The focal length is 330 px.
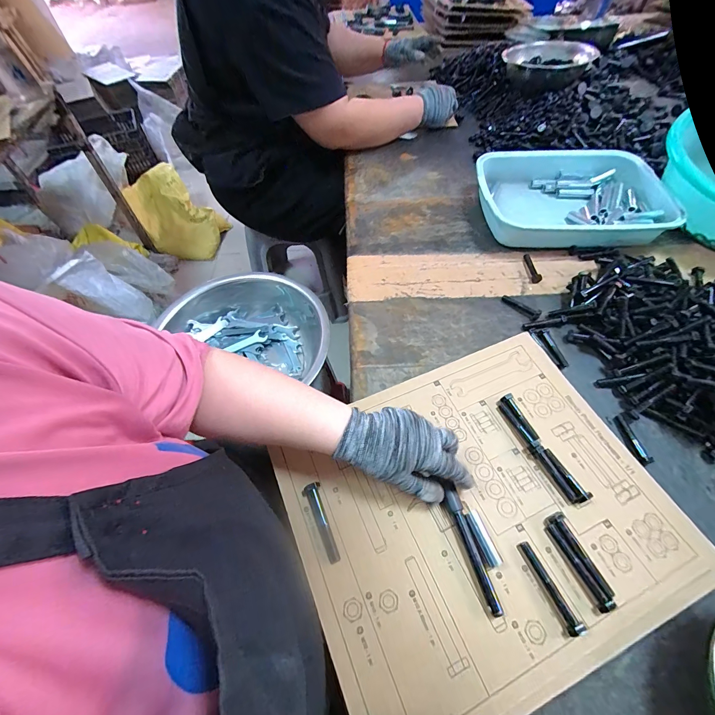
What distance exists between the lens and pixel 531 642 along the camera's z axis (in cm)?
29.3

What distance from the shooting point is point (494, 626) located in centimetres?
30.1

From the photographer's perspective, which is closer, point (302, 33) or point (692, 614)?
point (692, 614)

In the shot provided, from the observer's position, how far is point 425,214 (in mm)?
660

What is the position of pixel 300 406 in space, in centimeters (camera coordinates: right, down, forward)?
(-5.4, 4.7, 32.0)

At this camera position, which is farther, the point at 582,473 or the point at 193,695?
the point at 582,473

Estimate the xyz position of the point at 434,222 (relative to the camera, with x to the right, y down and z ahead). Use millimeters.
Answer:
(148, -262, 646)

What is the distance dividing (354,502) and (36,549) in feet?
0.882

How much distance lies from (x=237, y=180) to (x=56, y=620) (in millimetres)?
991

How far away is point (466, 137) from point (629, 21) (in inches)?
46.81

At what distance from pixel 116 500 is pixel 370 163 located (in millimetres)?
812

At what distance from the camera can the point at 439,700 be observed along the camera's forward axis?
0.900 ft

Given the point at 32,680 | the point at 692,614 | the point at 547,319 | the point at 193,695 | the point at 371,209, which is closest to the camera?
the point at 32,680

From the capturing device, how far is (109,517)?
0.500 feet

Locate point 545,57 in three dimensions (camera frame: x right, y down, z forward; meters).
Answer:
(0.490, -0.781, 0.871)

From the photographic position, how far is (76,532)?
0.448 ft

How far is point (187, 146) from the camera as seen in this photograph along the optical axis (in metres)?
1.034

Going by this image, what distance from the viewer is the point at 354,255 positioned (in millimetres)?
601

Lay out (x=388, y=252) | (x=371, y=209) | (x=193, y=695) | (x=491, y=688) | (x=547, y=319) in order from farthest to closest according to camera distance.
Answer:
(x=371, y=209) → (x=388, y=252) → (x=547, y=319) → (x=491, y=688) → (x=193, y=695)

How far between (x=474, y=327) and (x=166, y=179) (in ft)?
7.107

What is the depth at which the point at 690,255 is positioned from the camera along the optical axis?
585mm

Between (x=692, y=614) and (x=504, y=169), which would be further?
(x=504, y=169)

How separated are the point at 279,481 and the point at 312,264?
1.513 meters
